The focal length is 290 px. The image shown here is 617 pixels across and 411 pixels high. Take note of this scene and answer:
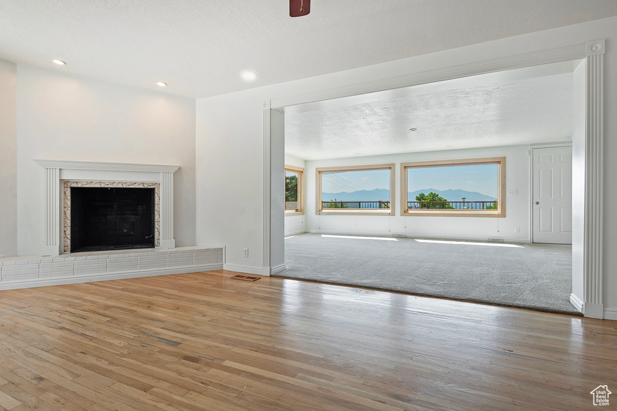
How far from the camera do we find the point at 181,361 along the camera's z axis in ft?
5.77

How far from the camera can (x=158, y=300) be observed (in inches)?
115

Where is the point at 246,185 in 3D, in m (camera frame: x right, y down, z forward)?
(-0.87, -0.28, 4.08)

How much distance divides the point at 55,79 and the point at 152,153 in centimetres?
135

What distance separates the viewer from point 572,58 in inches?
98.3

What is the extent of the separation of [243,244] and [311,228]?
5760 millimetres

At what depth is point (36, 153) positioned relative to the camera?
11.8ft

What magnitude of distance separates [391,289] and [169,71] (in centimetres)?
365

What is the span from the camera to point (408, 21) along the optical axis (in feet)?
8.16

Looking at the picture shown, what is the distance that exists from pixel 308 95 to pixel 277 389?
3.13 meters

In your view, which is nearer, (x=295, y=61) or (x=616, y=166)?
(x=616, y=166)

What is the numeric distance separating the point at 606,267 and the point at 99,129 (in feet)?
18.5

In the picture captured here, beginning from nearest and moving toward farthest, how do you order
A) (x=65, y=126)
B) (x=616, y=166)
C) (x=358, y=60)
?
1. (x=616, y=166)
2. (x=358, y=60)
3. (x=65, y=126)

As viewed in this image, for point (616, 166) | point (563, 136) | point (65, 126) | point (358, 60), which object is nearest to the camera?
point (616, 166)

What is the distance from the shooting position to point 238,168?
4.15 metres

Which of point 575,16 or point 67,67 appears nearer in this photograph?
point 575,16

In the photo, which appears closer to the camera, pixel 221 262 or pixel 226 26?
pixel 226 26

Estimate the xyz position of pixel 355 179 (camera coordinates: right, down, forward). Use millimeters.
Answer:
(1615, -885, 10031)

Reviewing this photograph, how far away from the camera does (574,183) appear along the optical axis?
9.08ft

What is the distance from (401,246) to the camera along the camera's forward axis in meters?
6.58

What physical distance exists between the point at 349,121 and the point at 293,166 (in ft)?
13.3

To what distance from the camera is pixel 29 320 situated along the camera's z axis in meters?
2.38

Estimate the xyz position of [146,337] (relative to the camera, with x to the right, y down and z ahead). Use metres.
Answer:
(-1.15, 0.93, 2.07)
